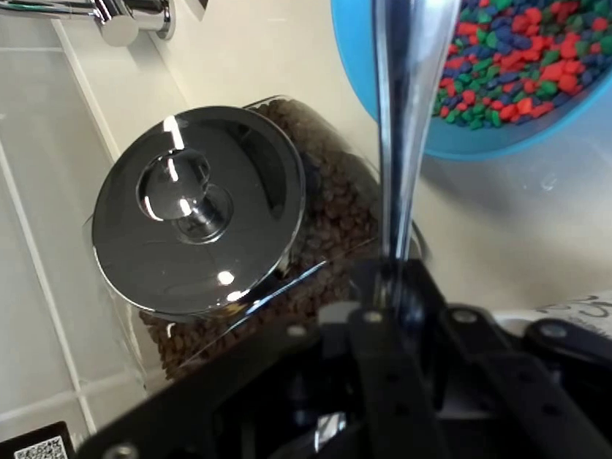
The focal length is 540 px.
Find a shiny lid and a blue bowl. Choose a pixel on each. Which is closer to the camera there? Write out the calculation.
Shiny lid: at (198, 214), depth ≈ 29.8 cm
Blue bowl: at (458, 142), depth ≈ 26.6 cm
Comparison: 26.6 < 29.8
Answer: blue bowl
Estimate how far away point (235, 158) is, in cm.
30.3
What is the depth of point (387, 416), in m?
0.087
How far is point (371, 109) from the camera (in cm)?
29.5
